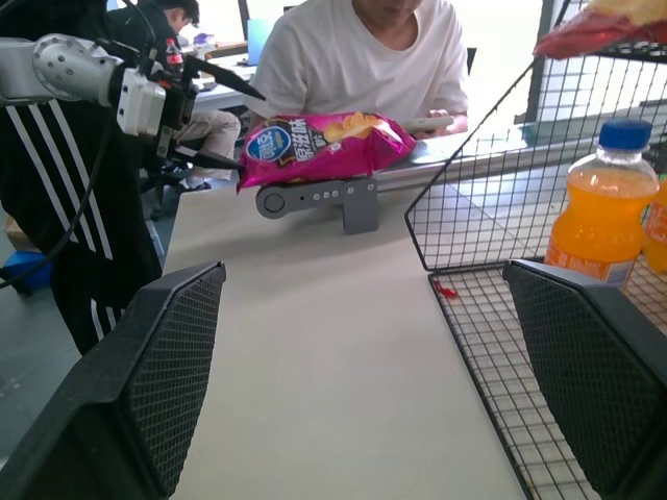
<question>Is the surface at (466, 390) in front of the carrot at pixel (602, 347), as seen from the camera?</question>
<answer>not found</answer>
